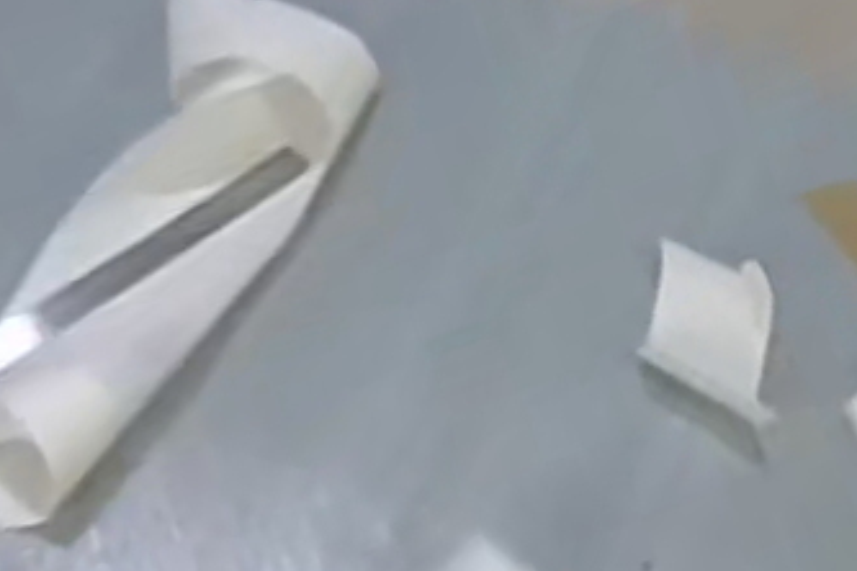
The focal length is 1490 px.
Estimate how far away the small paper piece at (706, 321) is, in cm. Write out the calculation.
Edge pixels: (754, 260), (756, 427)
Actual size ~ 10.2 cm
Size in pixels = sqrt((756 - 754)**2 + (427 - 260)**2) = 167 px
Distance = focal length * actual size / size in pixels = 1490 * 10.2 / 167 = 91.0 cm
